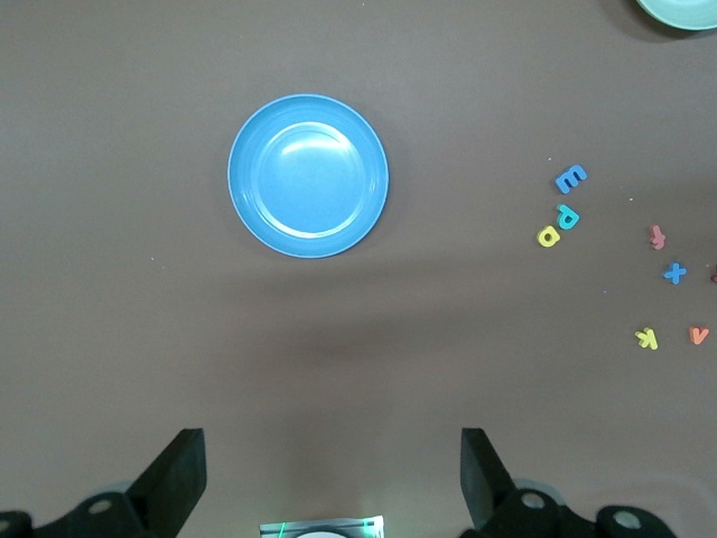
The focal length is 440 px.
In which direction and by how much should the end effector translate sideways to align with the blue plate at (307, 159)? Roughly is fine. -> 2 inches to the left
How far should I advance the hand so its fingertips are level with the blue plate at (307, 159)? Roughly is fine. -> 16 inches
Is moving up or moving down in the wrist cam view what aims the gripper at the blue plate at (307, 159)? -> up
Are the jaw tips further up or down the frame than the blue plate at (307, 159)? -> down
